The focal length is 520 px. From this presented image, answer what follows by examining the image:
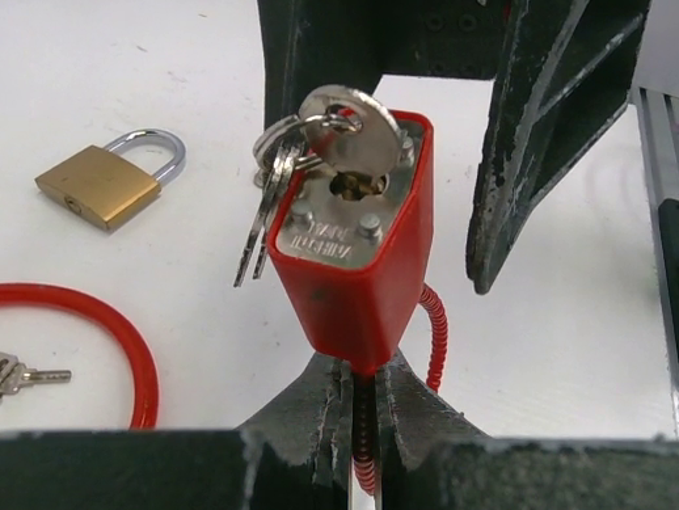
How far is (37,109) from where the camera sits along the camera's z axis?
435 mm

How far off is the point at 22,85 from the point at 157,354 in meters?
0.29

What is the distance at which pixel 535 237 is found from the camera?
16.09 inches

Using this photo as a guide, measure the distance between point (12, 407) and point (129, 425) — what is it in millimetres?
63

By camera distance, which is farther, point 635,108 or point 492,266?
point 635,108

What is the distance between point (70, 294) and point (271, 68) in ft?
0.82

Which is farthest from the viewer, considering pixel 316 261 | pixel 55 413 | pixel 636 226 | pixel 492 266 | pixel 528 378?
pixel 636 226

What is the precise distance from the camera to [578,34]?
0.12m

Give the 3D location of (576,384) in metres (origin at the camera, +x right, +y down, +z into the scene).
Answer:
(0.156, 0.085, 0.325)

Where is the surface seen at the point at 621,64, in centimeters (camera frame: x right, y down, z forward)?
(7.5, -5.0, 13.4)

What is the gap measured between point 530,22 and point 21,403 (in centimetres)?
30.2

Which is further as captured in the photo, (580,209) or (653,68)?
(653,68)

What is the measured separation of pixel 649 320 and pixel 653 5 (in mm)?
377

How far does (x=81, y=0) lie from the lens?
1.813 ft

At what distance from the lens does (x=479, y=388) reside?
0.32m

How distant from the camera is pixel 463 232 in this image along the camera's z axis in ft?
1.32

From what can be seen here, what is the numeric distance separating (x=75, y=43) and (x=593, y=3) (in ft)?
1.66

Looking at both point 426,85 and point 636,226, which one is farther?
point 426,85

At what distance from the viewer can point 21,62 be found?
473 mm

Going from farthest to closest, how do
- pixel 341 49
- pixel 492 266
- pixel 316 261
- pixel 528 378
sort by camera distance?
pixel 528 378
pixel 341 49
pixel 492 266
pixel 316 261

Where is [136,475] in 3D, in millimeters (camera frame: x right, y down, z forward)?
(-13, 14, 33)

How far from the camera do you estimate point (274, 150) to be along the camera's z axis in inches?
3.12

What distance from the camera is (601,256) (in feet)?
1.33
